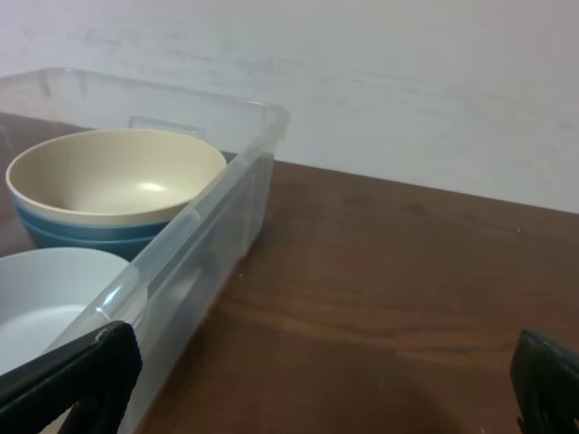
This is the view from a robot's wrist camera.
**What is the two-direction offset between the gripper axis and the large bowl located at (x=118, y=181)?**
20.5 cm to the left and 6.1 cm down.

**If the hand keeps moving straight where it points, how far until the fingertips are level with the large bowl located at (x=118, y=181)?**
29.9 cm.

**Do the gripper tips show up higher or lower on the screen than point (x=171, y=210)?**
Lower.

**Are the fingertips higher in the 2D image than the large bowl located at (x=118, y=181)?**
No.

